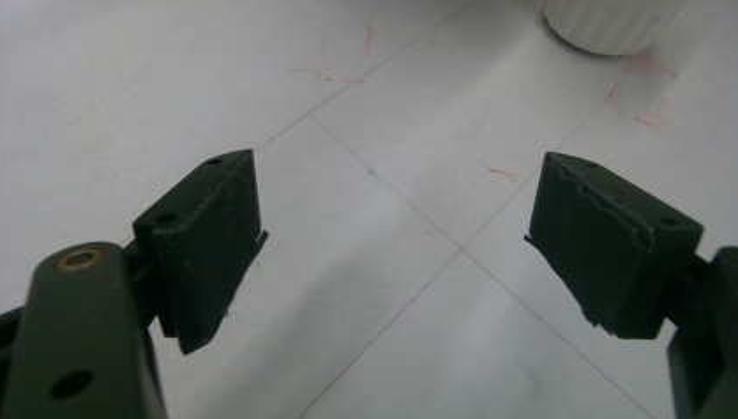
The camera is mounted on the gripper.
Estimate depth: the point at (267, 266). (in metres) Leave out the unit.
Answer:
0.145
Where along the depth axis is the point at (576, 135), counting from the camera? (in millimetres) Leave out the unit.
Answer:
179
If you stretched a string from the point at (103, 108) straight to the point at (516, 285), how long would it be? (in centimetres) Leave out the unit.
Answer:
19.7
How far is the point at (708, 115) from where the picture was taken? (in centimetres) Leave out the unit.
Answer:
18.6
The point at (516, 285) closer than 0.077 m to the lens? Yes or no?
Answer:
No.
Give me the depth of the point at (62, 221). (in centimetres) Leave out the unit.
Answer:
15.0
